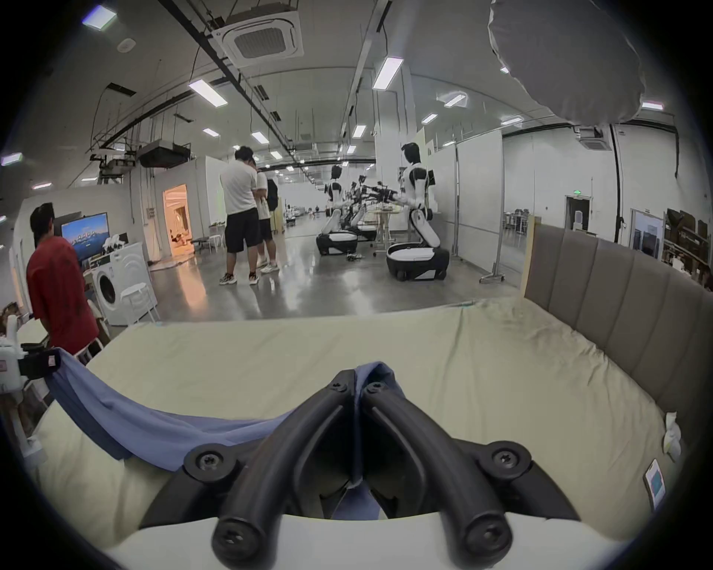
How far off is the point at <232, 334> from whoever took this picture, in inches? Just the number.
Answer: 25.5
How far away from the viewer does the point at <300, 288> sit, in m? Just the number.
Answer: 2.315
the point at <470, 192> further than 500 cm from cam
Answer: Nope.
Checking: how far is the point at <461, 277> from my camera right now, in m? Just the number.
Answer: 2.393
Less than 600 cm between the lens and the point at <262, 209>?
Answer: Yep.
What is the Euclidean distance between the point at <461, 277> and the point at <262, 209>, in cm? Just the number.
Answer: 268.9
